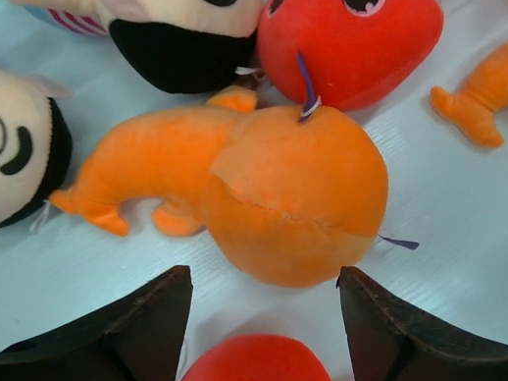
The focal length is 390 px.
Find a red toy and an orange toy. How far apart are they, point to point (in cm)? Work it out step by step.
Red toy: at (362, 39), depth ≈ 21.0 cm
Orange toy: at (288, 190), depth ≈ 20.8 cm
Difference across the image ≈ 9.3 cm
Depth difference = 21.0 - 20.8 = 0.2 cm
Total distance = sqrt(difference across the image^2 + depth difference^2) = sqrt(9.3^2 + 0.2^2) = 9.3 cm
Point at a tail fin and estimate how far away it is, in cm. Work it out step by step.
Pixel: (463, 110)
Edge pixels: (434, 86), (502, 144)
Apparent size = sqrt((502 - 434)^2 + (144 - 86)^2) = 89 px
True size ≈ 6.8 cm
Distance = focal length * true size / apparent size = 390 * 6.8 / 89 = 29.8 cm
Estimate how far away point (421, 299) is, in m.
0.30
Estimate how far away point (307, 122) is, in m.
0.22
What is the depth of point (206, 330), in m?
0.30
